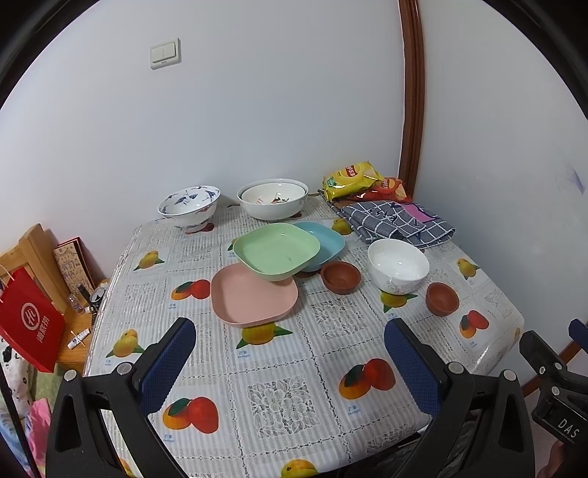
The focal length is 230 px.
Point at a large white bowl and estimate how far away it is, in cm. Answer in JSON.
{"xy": [273, 198], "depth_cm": 67.5}
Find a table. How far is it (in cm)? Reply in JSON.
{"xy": [294, 397], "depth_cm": 25.2}
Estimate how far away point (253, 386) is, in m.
0.264
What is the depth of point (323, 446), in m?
0.196
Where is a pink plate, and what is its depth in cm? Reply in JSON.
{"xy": [254, 296], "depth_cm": 38.8}
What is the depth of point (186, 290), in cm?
40.3
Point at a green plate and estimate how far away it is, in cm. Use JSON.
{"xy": [276, 251], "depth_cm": 44.1}
